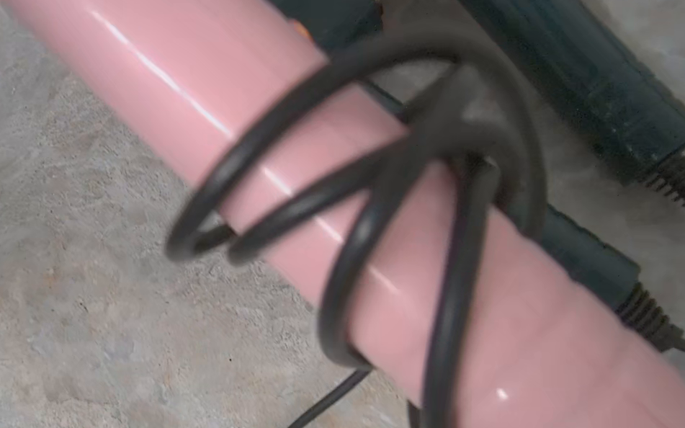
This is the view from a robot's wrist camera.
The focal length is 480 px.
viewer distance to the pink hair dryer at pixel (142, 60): 8.9 cm
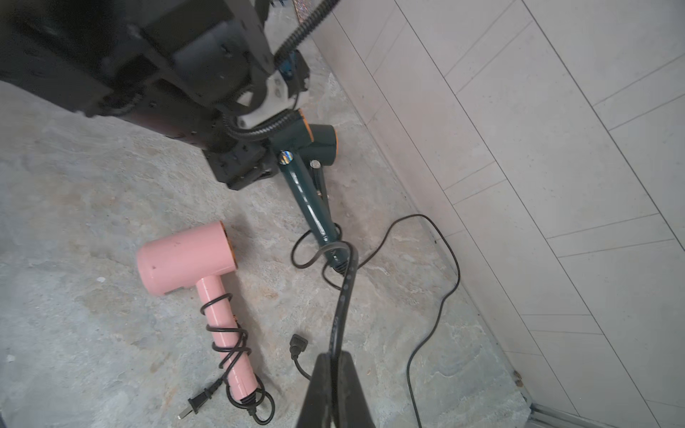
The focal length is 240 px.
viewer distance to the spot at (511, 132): 39.6 cm
